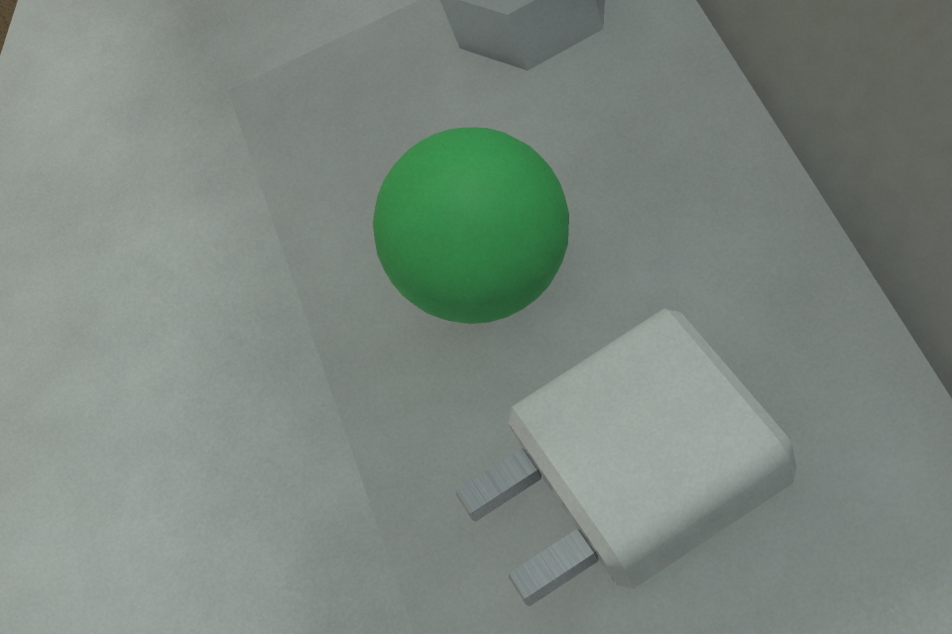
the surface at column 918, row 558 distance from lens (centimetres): 25.4
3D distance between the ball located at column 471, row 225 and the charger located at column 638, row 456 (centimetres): 5.8
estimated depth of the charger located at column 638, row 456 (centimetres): 26.2
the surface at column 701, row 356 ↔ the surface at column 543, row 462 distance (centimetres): 3.8
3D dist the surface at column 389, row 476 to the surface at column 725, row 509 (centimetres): 7.6
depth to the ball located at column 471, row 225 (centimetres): 27.8
